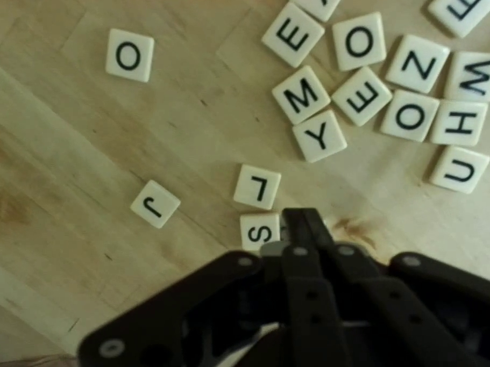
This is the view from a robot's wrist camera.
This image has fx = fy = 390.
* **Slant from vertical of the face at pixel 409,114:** 88°
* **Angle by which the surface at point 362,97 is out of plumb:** 88°
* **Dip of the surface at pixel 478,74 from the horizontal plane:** 1°
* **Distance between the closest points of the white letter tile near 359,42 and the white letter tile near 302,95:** 0.9 cm
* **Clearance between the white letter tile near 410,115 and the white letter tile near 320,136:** 1.6 cm
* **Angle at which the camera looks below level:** 71°
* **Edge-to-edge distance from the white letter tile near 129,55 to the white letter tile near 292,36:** 4.6 cm
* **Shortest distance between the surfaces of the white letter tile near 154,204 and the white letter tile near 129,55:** 4.7 cm
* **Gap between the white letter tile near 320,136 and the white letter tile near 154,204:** 6.3 cm
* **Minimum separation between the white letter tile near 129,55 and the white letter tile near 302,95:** 5.3 cm
